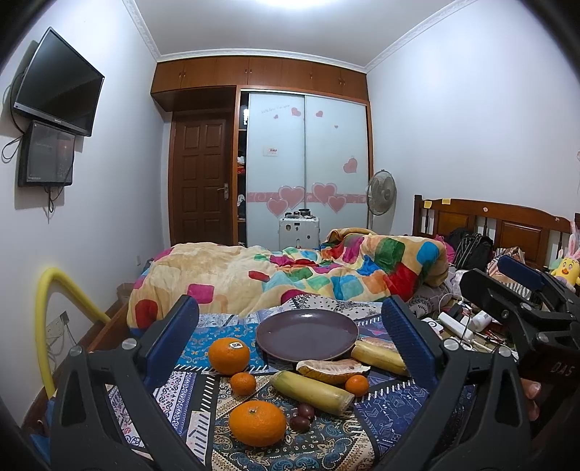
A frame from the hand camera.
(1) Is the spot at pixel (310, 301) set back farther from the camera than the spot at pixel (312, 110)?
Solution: No.
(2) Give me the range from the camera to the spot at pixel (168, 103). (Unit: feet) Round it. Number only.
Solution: 7
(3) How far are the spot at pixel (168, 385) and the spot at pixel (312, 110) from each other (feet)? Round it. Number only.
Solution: 8
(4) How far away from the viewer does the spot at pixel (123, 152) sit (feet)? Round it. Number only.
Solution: 5
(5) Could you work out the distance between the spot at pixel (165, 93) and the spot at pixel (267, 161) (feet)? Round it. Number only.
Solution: 5
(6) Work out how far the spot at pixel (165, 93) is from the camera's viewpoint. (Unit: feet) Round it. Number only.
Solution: 6
